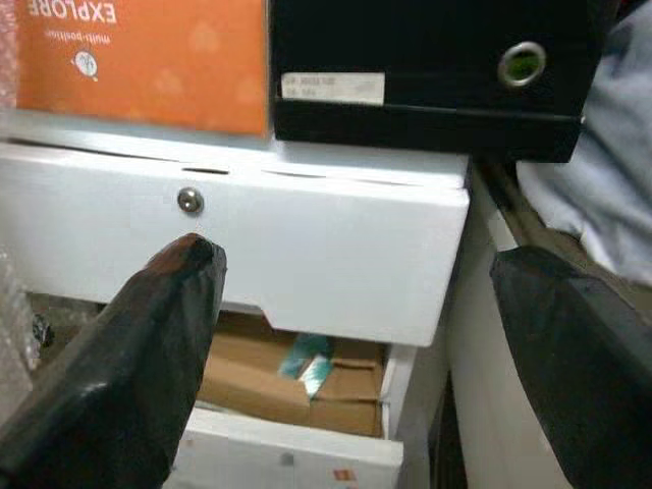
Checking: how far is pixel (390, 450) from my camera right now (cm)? Around 43.4 cm.
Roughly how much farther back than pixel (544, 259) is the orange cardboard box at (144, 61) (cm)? 19.5 cm.
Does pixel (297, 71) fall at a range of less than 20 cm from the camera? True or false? False.
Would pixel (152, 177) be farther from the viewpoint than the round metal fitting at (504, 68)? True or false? True.
